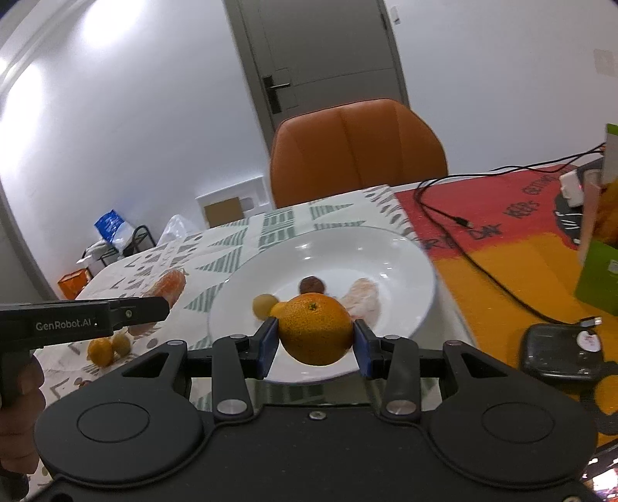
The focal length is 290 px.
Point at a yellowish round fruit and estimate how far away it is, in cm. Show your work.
Pixel: (262, 302)
Endpoints: (255, 315), (269, 294)
Apparent span = √((269 − 255)² + (315 − 294)²) = 25 px
Actual span ≈ 2.5 cm
Depth = focal length × actual span ÷ apparent span = 290 × 2.5 ÷ 25 = 29.0 cm
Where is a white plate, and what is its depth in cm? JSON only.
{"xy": [344, 255], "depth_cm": 31.8}
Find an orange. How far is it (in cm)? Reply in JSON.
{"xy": [99, 349], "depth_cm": 26.1}
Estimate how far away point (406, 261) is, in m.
0.26
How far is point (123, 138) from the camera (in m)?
1.50
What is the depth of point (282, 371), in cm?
19.6
